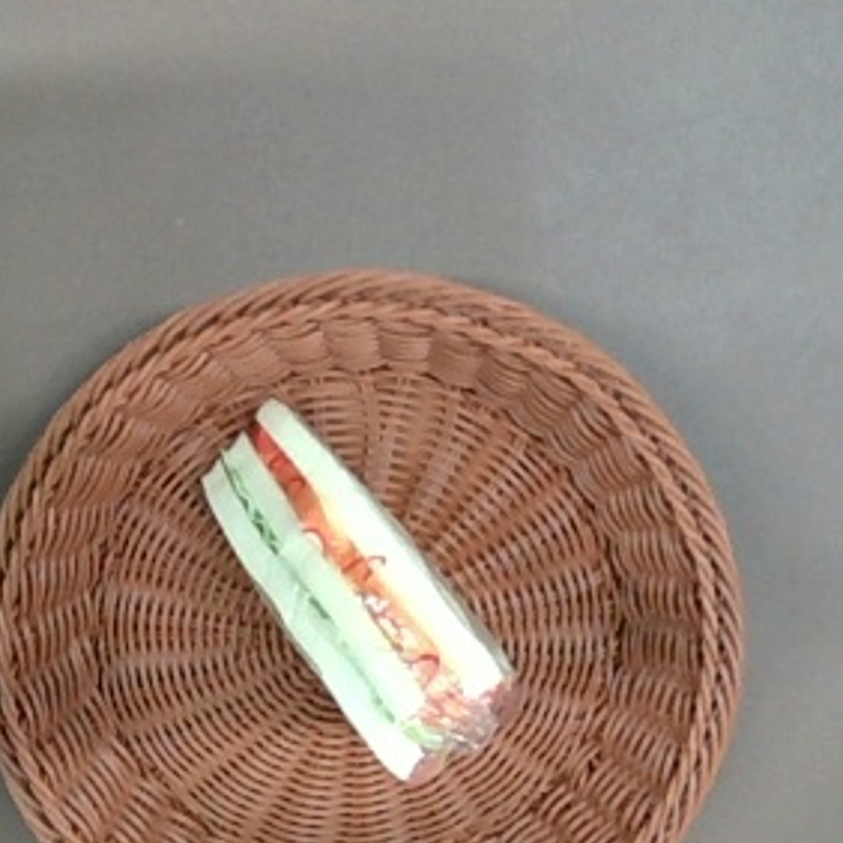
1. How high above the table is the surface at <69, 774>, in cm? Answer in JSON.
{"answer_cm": 4.0}
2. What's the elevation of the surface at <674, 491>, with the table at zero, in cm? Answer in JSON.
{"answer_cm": 6.0}
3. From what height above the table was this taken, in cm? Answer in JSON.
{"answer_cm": 48.0}
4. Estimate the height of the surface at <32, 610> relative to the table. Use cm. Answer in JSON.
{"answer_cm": 4.4}
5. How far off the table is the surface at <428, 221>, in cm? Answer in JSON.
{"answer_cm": 0.0}
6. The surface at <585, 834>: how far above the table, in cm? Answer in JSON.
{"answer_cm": 3.6}
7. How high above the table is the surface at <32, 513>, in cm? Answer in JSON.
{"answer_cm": 5.7}
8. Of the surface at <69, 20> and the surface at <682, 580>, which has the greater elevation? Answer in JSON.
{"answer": "surface at <682, 580>"}
